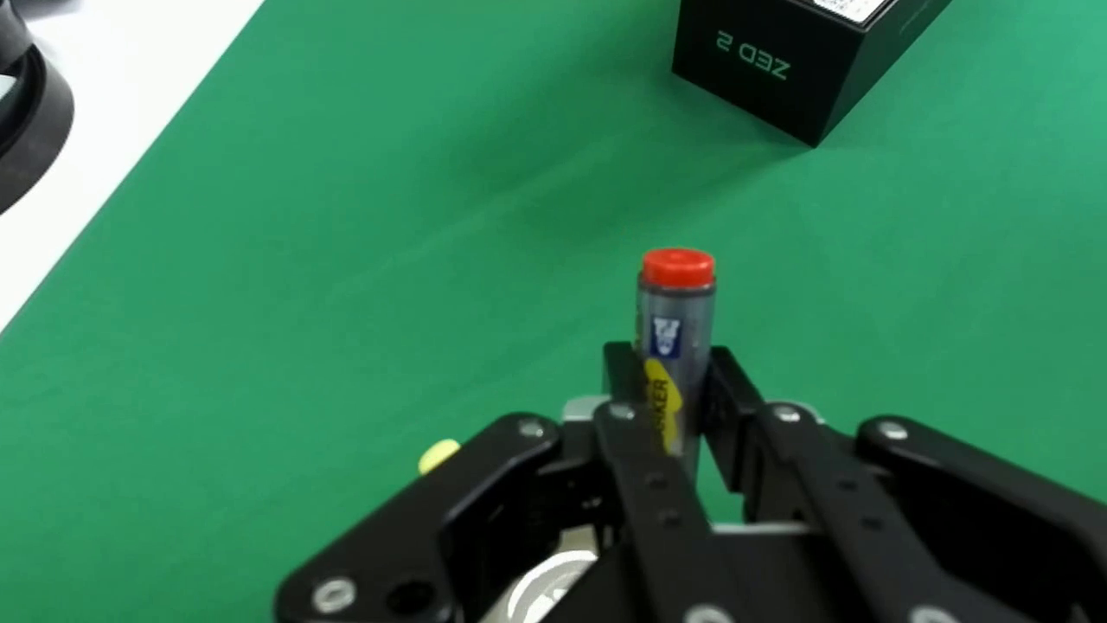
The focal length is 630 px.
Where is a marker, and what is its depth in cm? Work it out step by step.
Pixel: (678, 269)
Opposite edges: (643, 362), (707, 365)
Span in the image = √((707 - 643)² + (365 - 362)²) = 64 px
Actual span ≈ 1.6 cm
Depth = focal length · actual span / span in the image = 630 · 1.6 / 64 = 15.8 cm
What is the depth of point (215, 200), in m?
0.37
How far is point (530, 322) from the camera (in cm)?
31.3
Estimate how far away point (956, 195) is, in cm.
33.0
